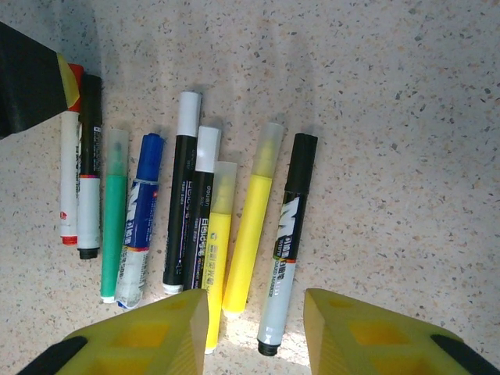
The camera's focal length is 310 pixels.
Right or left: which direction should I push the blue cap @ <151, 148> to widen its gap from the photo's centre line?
left

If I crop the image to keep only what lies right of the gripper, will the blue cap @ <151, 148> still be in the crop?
no

